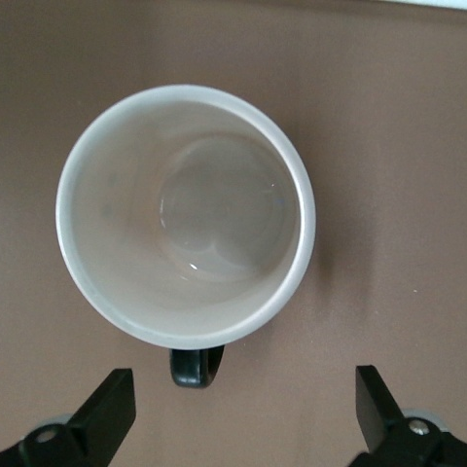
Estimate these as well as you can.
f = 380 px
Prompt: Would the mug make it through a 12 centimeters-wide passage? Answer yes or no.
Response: yes

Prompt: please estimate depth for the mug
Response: 22.1 centimeters

